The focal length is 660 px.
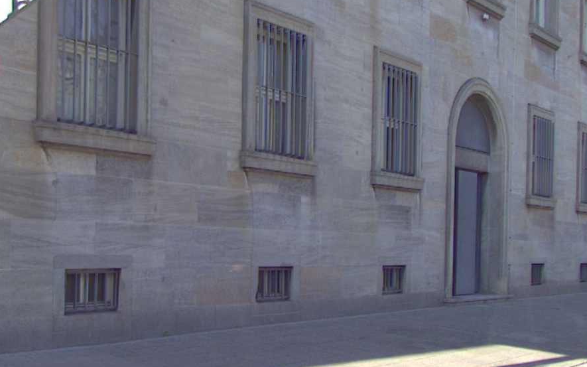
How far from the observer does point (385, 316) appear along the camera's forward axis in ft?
37.8

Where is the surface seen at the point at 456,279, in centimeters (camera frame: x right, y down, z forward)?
(336, 197, 1455)

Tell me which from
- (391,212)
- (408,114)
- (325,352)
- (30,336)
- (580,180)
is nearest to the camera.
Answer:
(30,336)

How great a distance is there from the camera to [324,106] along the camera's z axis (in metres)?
11.3

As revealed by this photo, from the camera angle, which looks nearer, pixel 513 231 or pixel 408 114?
pixel 408 114

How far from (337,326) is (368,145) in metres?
3.56

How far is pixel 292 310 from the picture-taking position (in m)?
10.4

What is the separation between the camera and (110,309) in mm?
7921

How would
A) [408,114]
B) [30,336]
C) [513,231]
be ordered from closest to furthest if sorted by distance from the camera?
[30,336] → [408,114] → [513,231]

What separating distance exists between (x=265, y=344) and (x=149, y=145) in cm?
285

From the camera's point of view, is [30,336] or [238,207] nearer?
[30,336]

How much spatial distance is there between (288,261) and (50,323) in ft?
14.0

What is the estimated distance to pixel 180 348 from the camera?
7.56 m

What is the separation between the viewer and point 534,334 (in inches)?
421

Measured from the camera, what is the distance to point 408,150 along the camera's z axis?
13510mm

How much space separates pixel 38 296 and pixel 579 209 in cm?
1664

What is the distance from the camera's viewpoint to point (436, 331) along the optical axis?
1030cm

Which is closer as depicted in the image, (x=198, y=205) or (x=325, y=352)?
(x=325, y=352)

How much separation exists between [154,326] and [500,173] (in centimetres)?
1064

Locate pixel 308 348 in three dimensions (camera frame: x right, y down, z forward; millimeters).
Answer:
(169, 1973, 8220)

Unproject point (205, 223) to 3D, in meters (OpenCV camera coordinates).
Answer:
(-1.24, 0.54, 9.20)

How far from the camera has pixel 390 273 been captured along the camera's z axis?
509 inches

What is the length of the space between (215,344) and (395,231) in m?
5.67
